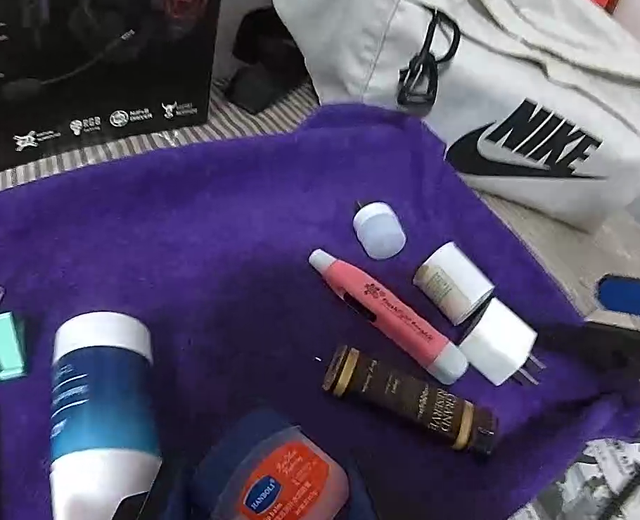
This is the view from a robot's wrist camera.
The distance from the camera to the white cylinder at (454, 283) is 19.9 cm.
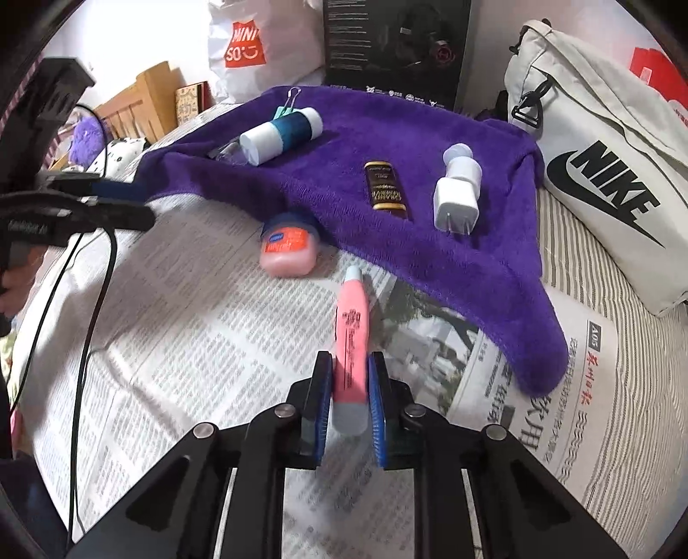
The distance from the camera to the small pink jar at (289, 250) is 14.0 cm.
